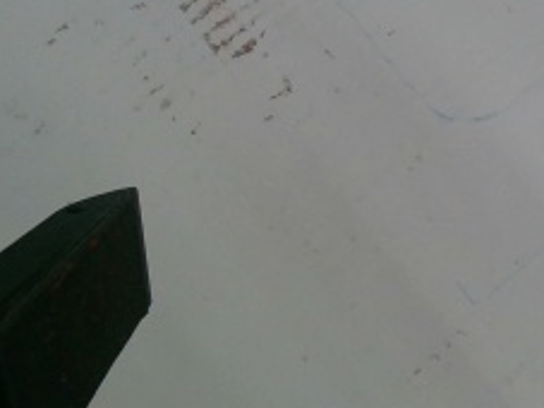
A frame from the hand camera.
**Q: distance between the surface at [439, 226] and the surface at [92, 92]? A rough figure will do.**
About 20 centimeters.

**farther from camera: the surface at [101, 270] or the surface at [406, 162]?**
The surface at [406, 162].

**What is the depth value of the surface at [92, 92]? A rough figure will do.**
About 30 centimeters.

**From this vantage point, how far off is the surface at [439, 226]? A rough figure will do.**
About 27 centimeters.

